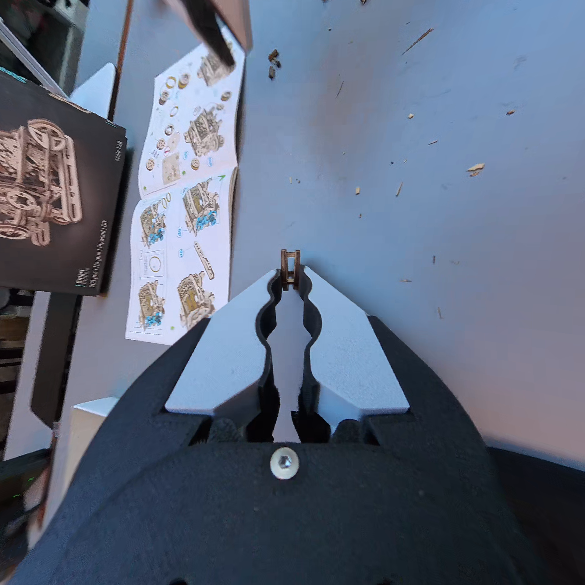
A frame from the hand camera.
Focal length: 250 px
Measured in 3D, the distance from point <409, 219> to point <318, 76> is 13 cm.
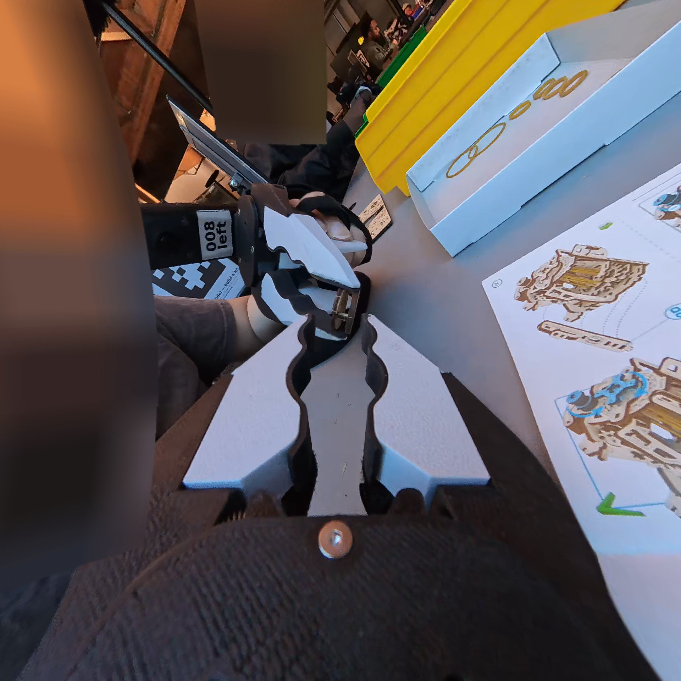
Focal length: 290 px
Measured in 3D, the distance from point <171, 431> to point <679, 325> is 17 cm.
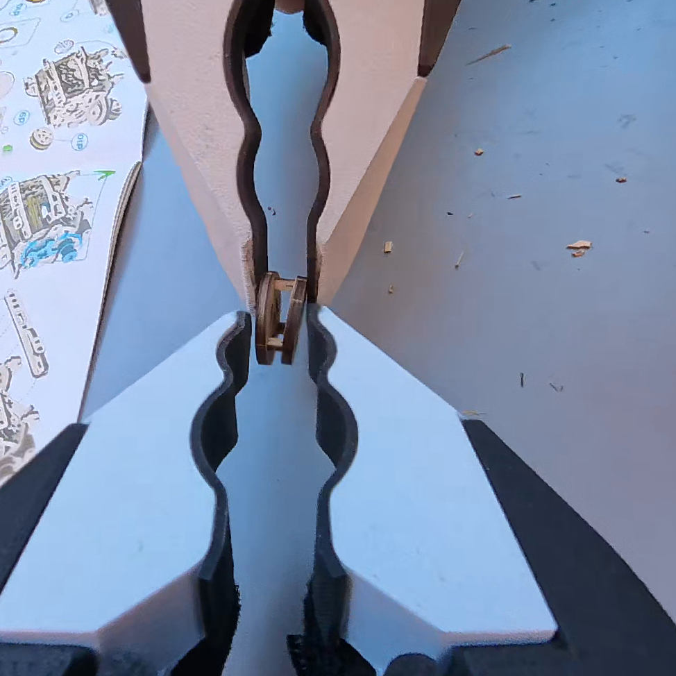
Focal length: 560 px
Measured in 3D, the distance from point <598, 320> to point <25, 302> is 20 cm.
